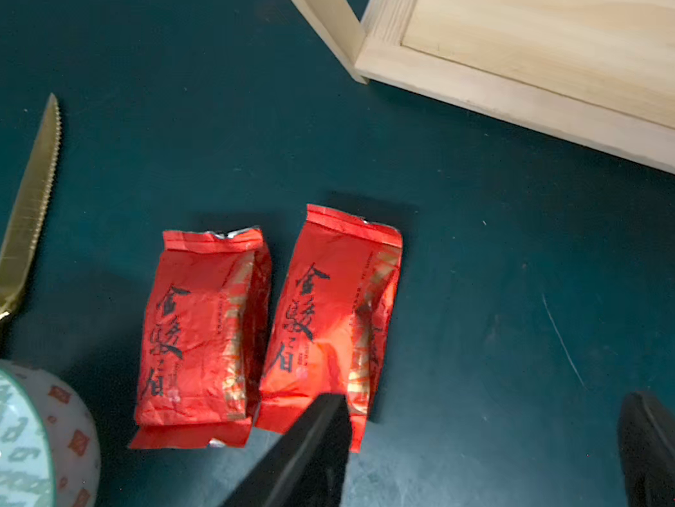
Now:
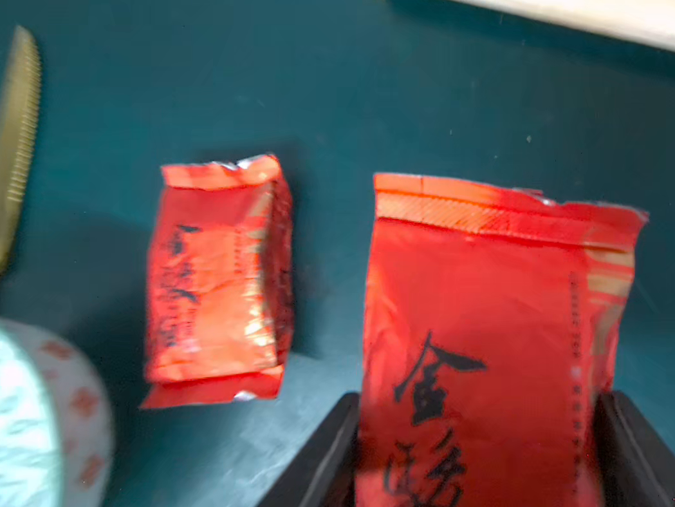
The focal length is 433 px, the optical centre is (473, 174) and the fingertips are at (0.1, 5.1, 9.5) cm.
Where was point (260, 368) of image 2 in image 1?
[232, 419]
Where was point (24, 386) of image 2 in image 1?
[27, 419]
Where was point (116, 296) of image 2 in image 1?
[113, 338]
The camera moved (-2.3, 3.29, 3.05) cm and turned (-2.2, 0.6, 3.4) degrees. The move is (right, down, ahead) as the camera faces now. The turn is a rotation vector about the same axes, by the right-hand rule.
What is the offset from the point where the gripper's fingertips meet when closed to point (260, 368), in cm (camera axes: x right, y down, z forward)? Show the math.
Match in image 1: (232, 419)
Lens distortion: small, but non-square pixels can throw off triangulation
Depth by eye: about 18.3 cm
Right of the camera: about -9.1 cm
Down from the camera: about 7.7 cm
Offset = (right, down, depth) - fingertips = (-9.1, 7.7, 18.3) - (0.1, 5.1, 9.5) = (-9.2, 2.6, 8.8) cm
Between the fingers? no
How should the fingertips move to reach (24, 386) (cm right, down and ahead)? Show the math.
Match in image 1: (27, 419)
Lens distortion: small, but non-square pixels can throw off triangulation
Depth by eye: about 15.4 cm
Right of the camera: about -16.0 cm
Down from the camera: about 7.1 cm
Offset = (right, down, depth) - fingertips = (-16.0, 7.1, 15.4) - (0.1, 5.1, 9.5) = (-16.1, 2.0, 5.9) cm
Between the fingers? no
